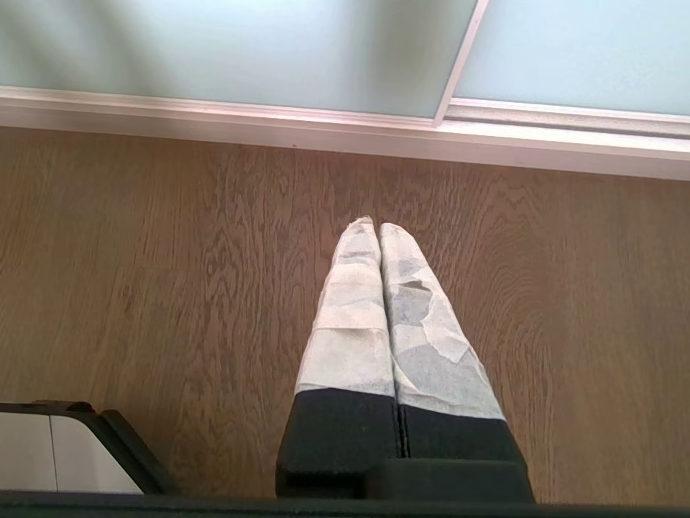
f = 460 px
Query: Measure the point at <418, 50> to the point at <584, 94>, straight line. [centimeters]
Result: Roughly 22.7 centimeters.
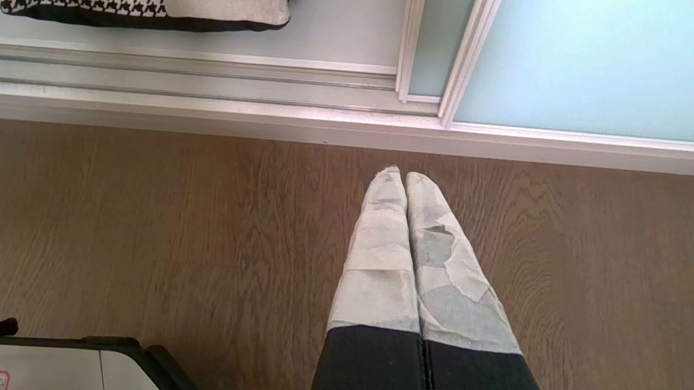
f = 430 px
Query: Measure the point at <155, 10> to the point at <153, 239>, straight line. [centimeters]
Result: Roughly 34.0 centimeters.
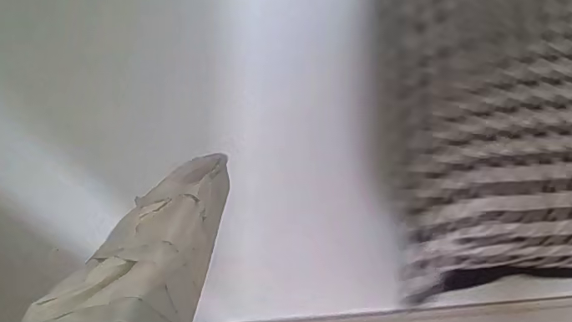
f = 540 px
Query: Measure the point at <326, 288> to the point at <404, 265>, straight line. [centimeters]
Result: Roughly 7.5 centimeters.
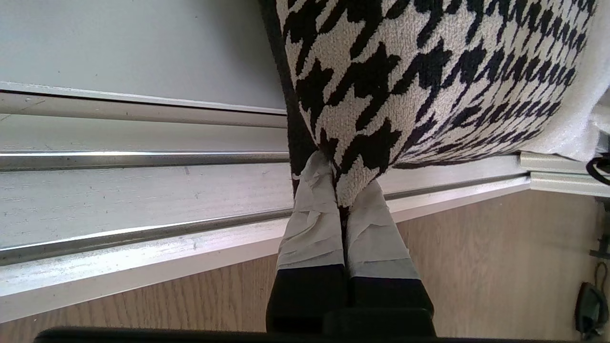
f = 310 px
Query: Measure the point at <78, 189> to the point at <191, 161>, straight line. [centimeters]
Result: Roughly 5.9 centimeters.
